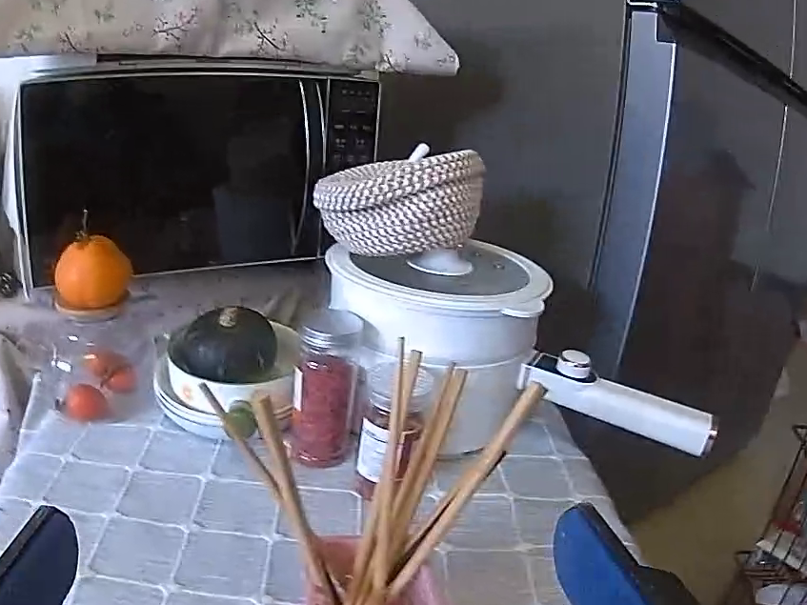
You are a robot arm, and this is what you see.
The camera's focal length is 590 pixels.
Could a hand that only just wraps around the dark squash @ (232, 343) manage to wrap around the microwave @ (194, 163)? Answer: No
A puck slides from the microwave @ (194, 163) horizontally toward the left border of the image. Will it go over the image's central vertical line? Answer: No
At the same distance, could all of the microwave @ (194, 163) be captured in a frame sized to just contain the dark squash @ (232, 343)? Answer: No
